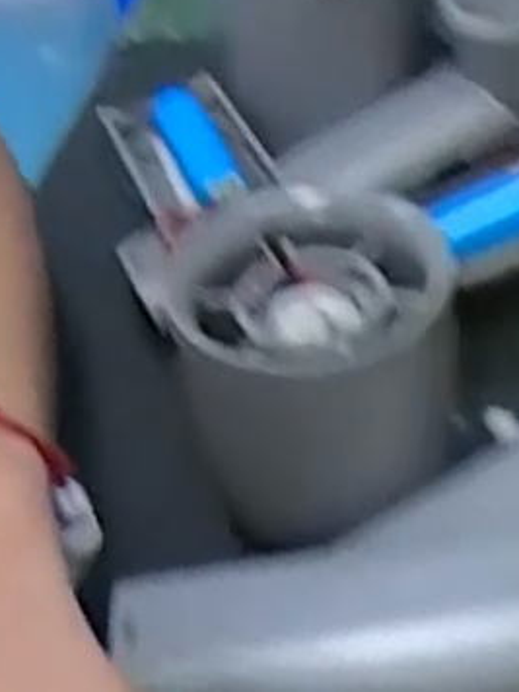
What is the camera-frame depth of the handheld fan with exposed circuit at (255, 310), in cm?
32.2
